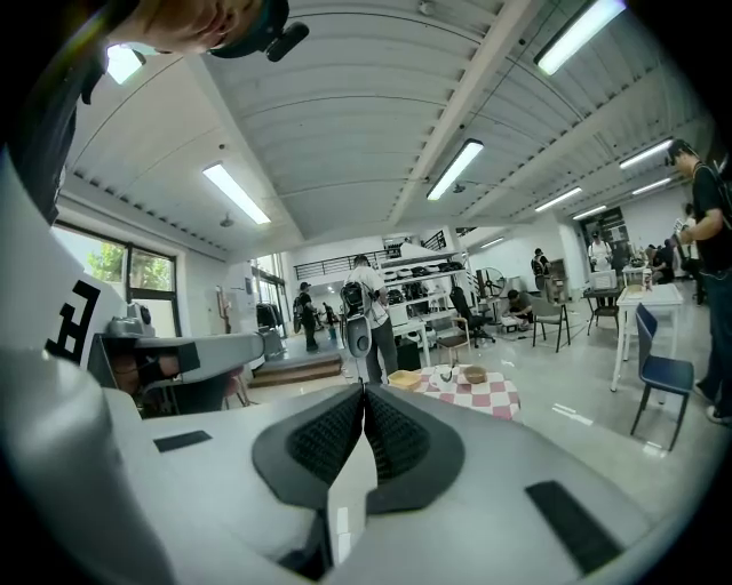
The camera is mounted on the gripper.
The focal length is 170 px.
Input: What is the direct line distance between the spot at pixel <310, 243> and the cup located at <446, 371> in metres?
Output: ~3.50m
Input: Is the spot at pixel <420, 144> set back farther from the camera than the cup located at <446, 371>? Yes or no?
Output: Yes
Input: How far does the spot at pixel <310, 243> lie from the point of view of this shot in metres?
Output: ~3.48m
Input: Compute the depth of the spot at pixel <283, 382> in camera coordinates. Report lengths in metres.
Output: ~2.73m
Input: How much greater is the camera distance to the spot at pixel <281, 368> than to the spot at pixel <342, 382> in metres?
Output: ~0.40m
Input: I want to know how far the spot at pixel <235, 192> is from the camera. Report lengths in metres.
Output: ~1.35m
